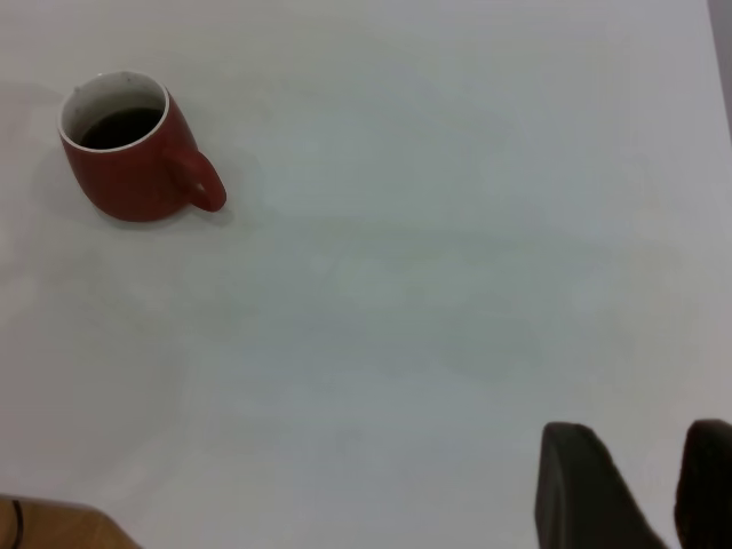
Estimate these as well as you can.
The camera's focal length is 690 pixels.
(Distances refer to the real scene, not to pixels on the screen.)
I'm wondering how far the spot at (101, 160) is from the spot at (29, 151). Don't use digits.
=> Fifteen centimetres
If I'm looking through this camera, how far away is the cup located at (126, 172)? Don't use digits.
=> Fifty-two centimetres
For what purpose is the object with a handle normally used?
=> It is normally used for holding and drinking beverages.
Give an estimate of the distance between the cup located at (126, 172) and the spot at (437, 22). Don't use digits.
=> Thirty-six centimetres
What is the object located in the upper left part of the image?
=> It is a red mug with a white interior, containing a dark liquid.
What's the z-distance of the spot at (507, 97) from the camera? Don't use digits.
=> Sixty-five centimetres
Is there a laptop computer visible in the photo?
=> No, there is not.
